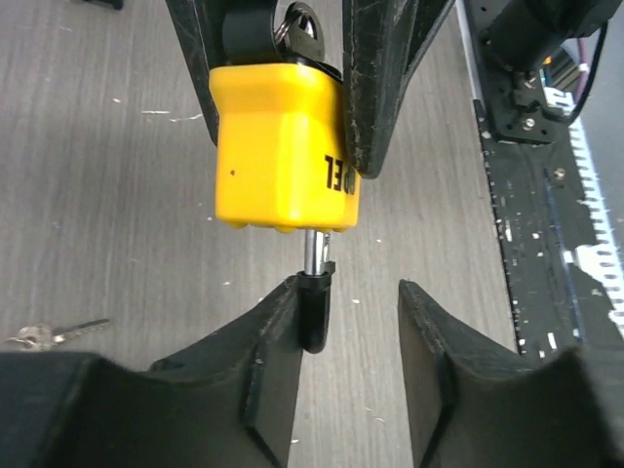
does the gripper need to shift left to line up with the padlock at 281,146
yes
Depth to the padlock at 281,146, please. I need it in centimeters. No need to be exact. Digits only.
9
